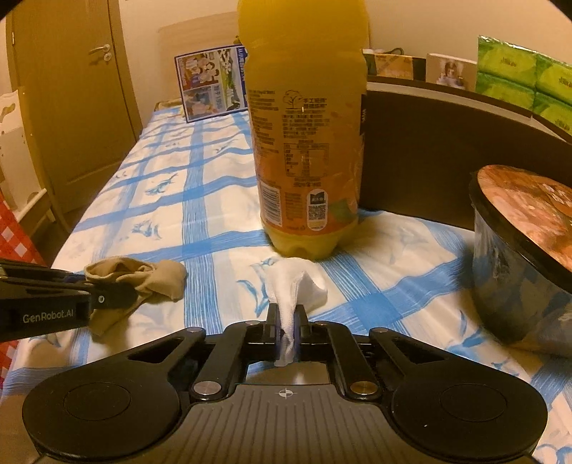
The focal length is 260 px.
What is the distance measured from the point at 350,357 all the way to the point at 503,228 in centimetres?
9.9

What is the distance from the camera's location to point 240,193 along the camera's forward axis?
0.307 meters

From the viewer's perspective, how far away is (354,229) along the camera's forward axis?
241 millimetres

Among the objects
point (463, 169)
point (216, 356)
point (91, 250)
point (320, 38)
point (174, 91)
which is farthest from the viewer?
point (174, 91)

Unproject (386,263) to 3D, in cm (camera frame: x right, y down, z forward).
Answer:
(8.0, 1.3, 20.2)

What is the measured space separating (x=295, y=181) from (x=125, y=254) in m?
0.188

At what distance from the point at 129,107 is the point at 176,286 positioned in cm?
166.1

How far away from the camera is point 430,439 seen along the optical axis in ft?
0.118

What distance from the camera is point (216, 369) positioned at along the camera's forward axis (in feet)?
0.212

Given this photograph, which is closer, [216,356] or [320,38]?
[216,356]

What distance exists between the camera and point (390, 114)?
18.9 cm

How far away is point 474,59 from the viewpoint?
2.409ft

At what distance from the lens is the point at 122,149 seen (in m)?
1.422

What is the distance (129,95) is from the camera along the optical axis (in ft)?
4.053

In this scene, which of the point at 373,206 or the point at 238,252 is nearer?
the point at 238,252

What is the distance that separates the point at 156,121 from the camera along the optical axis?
855mm

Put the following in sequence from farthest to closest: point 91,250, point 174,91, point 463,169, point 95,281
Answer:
point 174,91, point 91,250, point 463,169, point 95,281

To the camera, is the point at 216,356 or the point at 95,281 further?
the point at 95,281

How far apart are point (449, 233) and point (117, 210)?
0.401 m

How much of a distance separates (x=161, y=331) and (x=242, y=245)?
0.341 ft

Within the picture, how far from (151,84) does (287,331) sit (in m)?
1.714

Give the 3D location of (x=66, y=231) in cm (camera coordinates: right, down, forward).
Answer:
(-103.0, -7.3, 94.7)

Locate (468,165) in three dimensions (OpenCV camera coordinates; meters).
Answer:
(0.158, -0.070, 0.184)
